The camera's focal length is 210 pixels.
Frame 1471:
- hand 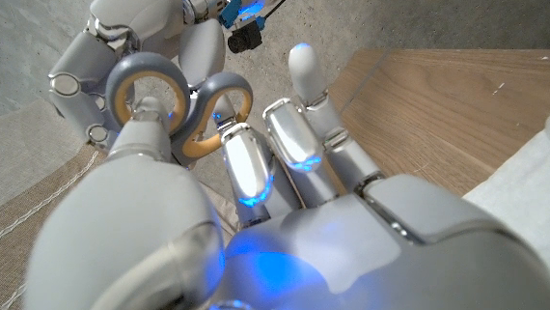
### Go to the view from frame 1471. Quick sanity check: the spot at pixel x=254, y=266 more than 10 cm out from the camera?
nope

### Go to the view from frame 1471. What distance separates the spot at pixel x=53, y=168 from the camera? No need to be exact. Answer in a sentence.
It's roughly 59 cm from the lens.

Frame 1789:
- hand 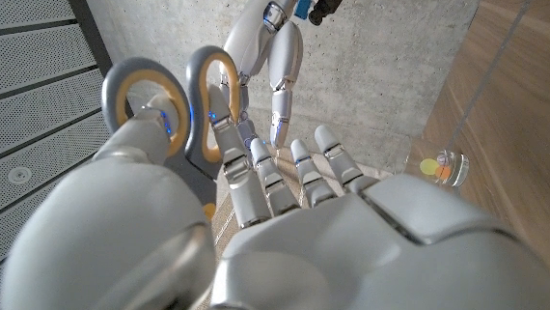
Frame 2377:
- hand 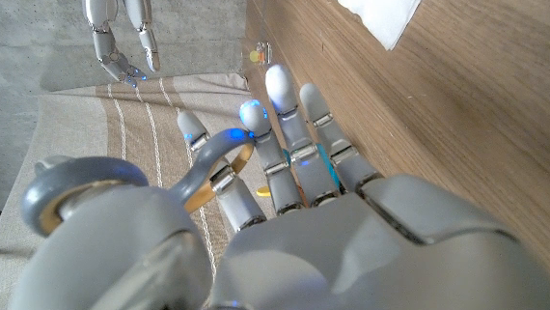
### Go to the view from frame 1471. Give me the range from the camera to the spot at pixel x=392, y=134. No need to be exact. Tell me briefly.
Close to 35 cm.

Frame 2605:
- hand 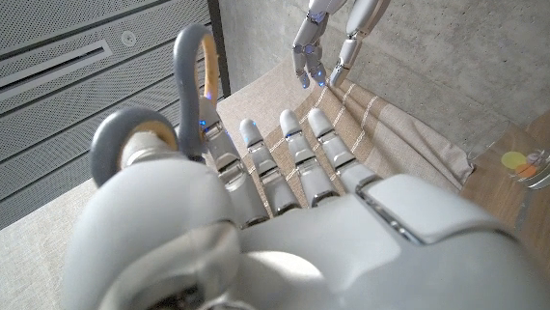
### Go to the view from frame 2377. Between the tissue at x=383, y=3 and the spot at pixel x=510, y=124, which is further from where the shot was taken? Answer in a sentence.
The tissue at x=383, y=3 is the more distant one.

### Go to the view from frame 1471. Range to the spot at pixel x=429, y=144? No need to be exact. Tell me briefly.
Somewhere near 28 cm.

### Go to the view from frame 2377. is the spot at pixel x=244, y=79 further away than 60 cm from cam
yep

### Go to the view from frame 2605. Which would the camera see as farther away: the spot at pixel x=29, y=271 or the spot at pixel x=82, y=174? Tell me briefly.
Looks like the spot at pixel x=82, y=174.

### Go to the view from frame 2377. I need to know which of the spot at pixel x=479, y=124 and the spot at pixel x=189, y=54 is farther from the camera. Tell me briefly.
Looks like the spot at pixel x=189, y=54.

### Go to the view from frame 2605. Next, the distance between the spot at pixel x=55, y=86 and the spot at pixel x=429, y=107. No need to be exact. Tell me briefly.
Close to 168 cm.

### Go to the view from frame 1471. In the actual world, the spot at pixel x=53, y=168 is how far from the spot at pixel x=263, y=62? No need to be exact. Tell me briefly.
About 70 cm, straight-line.

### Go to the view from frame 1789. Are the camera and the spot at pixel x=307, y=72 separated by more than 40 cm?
yep

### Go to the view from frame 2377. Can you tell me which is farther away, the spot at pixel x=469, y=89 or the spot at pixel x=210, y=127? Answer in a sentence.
The spot at pixel x=210, y=127 is the farther one.

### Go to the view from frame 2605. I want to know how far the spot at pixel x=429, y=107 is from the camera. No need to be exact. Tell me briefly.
Roughly 82 cm.

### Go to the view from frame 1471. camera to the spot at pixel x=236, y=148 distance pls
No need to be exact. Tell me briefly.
Maybe 8 cm.

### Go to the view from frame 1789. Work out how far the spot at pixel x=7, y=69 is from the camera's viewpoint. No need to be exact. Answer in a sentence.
I'd estimate 80 cm.

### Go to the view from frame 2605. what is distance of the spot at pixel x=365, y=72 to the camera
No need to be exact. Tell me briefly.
Around 93 cm.

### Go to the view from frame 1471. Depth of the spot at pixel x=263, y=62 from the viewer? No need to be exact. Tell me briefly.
Looks like 73 cm.

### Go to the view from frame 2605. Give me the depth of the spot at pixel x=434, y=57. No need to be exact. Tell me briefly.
74 cm, roughly.

